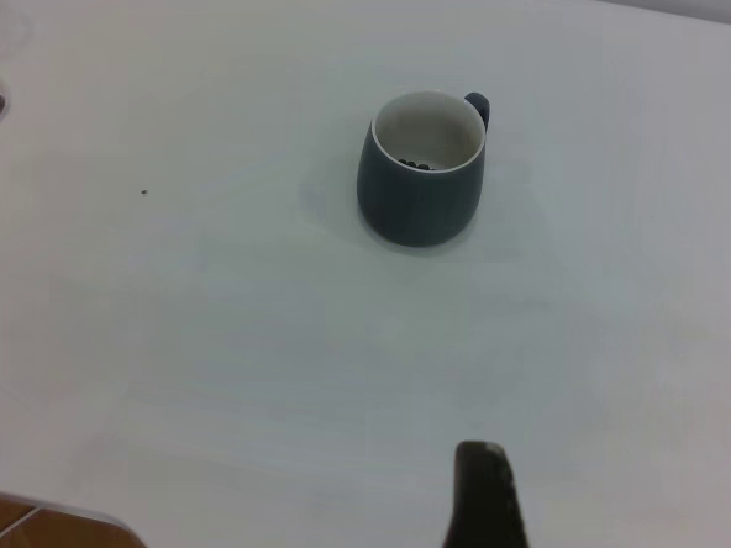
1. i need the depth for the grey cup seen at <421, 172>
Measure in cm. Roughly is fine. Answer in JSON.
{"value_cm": 50}
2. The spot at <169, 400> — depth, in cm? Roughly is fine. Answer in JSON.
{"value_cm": 49}
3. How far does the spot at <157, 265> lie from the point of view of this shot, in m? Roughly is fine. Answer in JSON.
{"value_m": 0.55}
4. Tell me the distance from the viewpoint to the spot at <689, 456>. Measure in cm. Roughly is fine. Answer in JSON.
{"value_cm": 49}
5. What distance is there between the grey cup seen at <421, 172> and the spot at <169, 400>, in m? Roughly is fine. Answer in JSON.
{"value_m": 0.22}
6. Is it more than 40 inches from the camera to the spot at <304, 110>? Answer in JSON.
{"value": false}
